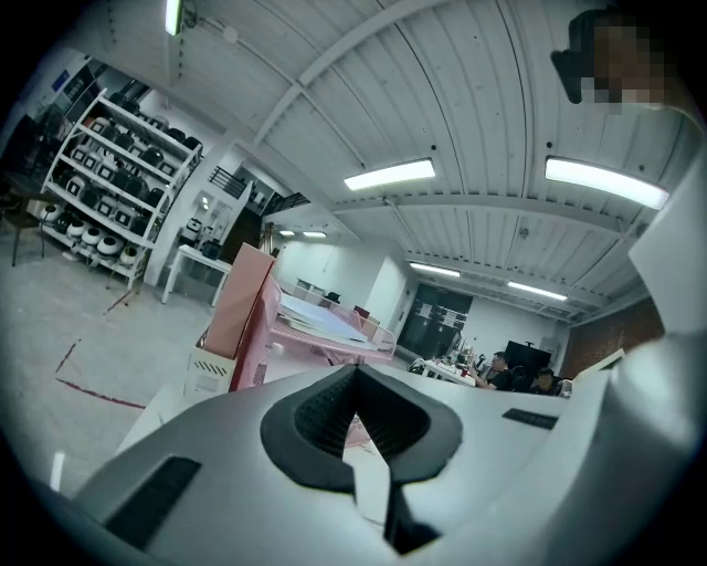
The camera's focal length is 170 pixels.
Query: Is the camera closer to the point at (x=470, y=279) than to the point at (x=425, y=334)? Write 1 for yes and 0 for no.
Result: 1
Query: Depth of the point at (x=446, y=136) from the viewer (metres)?
Result: 1.22
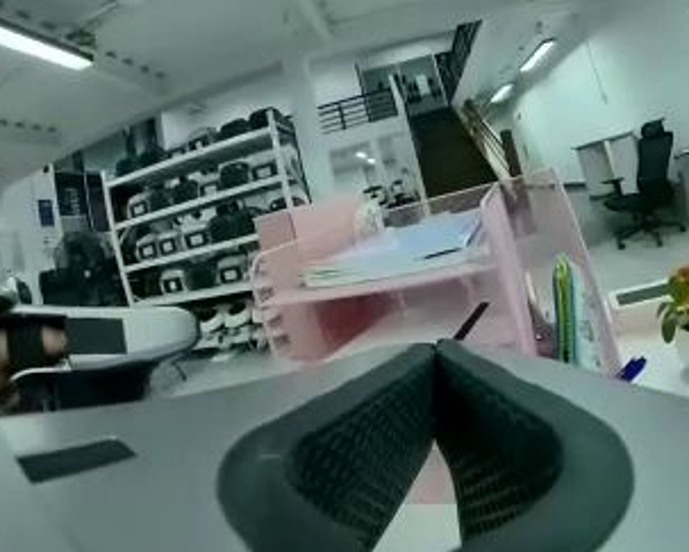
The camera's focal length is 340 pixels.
Query: Is the camera closer to the point at (x=187, y=51) than to the point at (x=158, y=35)? Write 1 for yes and 0 for no.
Result: 0
Query: Depth of the point at (x=519, y=14) from the viewer (metres)?
Result: 2.56
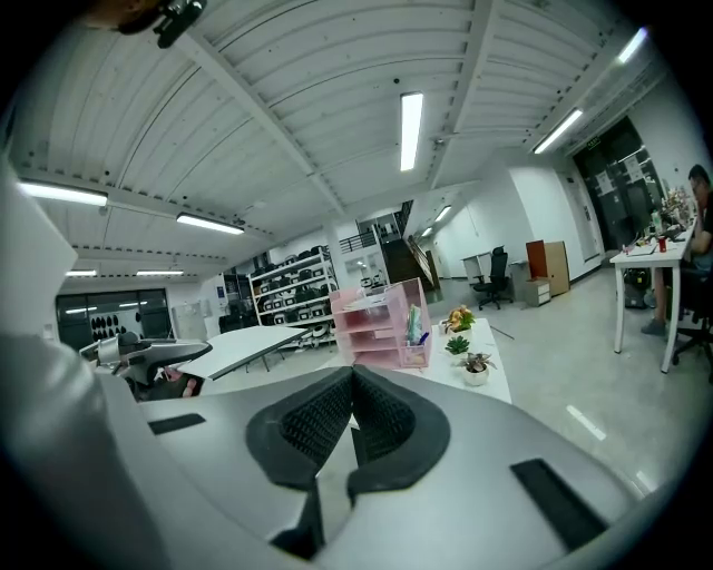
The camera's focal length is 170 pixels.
Query: Is the camera closer to the point at (x=440, y=235) than to the point at (x=295, y=256)? Write 1 for yes and 0 for no.
Result: 0
Query: Depth of the point at (x=305, y=350) from the viewer (metres)?
Result: 3.36
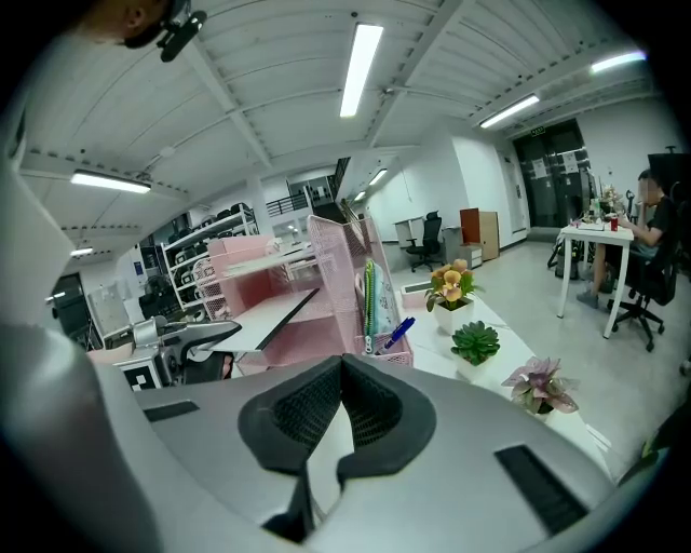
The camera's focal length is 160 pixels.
Query: Is the camera closer to the point at (x=419, y=159) than to the point at (x=486, y=339)? Write 1 for yes and 0 for no.
Result: 0
Query: Depth of the point at (x=432, y=214) from the viewer (metres)?
Result: 2.84
